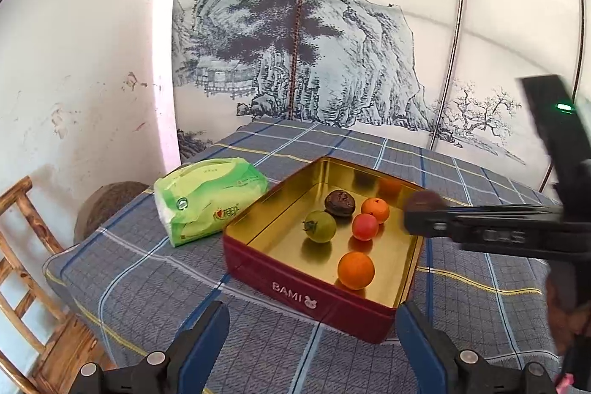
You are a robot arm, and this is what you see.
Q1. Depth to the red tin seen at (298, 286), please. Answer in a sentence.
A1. The range from the camera to the red tin seen at (298, 286) is 0.209m.

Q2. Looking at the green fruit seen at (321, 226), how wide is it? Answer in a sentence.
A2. The width across the green fruit seen at (321, 226) works out to 0.036m.

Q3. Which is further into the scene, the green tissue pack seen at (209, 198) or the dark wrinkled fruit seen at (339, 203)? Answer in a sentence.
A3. For the green tissue pack seen at (209, 198) versus the dark wrinkled fruit seen at (339, 203), the deeper object is the dark wrinkled fruit.

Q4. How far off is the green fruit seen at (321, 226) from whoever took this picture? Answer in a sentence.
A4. The green fruit seen at (321, 226) has a depth from the camera of 0.286m.

